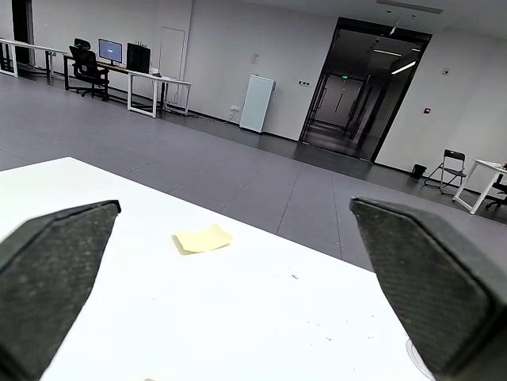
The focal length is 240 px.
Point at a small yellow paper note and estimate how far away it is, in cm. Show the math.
Position in the image: (203, 238)
Edges: (176, 246), (228, 233)
Size in pixels = √((228 - 176)² + (246 - 233)²) = 54 px
Actual size ≈ 9.2 cm
Distance from the camera = focal length × actual size / size in pixels = 240 × 9.2 / 54 = 40.9 cm
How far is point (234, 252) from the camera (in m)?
0.39
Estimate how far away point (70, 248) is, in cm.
7.0
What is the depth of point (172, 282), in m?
0.31
